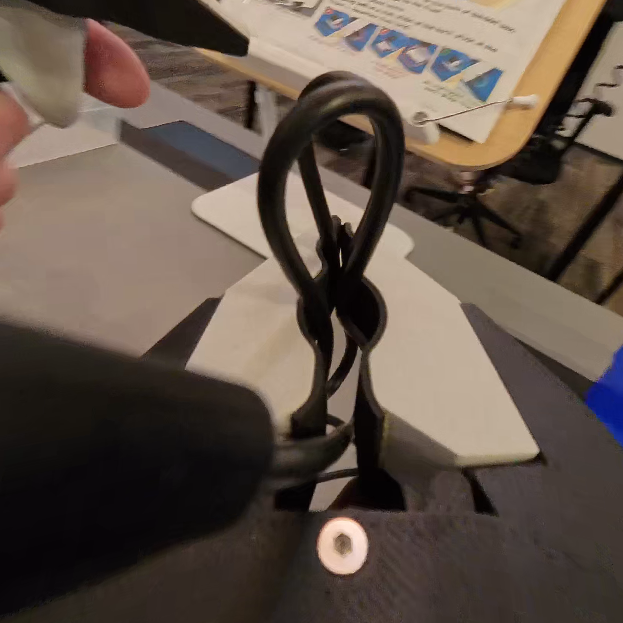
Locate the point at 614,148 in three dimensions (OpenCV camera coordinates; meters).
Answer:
(2.806, -1.520, 3.459)

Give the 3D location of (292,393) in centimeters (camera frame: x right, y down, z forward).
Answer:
(-0.3, 1.4, 7.6)

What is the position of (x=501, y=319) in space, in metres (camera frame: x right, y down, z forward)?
(0.203, 0.006, 0.429)

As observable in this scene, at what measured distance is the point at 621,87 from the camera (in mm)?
3102

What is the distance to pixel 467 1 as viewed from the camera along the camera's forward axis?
1.004 ft

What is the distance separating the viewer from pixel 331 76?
0.280ft

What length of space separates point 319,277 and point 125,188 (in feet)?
1.437

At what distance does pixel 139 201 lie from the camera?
1.478 ft

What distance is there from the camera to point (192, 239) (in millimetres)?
423

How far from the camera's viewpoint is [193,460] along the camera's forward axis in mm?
50

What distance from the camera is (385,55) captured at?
31.9cm

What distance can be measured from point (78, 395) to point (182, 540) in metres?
0.023

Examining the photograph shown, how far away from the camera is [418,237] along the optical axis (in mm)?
511

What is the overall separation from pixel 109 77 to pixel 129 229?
0.318 m

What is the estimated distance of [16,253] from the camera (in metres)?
0.368
